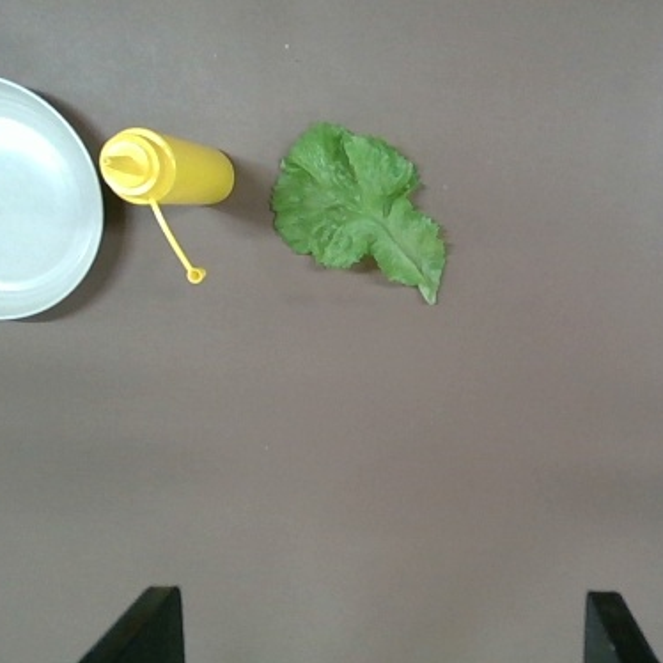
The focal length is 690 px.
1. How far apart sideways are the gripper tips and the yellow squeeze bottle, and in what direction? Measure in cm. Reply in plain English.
Best guess: 16 centimeters to the left.
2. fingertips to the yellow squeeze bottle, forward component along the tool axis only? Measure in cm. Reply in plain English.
The yellow squeeze bottle: 30 centimeters.
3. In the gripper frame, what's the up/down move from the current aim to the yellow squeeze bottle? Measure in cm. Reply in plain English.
Target offset 15 centimeters up.
